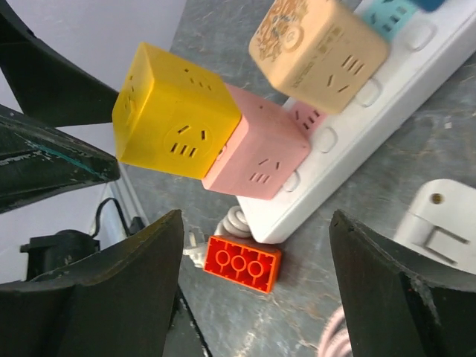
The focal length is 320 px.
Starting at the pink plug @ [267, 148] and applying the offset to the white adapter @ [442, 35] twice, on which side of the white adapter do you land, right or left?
right
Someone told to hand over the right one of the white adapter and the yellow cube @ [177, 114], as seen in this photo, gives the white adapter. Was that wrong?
no
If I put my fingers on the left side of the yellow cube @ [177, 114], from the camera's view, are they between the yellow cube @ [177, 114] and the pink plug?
no
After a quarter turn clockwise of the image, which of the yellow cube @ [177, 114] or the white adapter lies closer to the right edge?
the white adapter
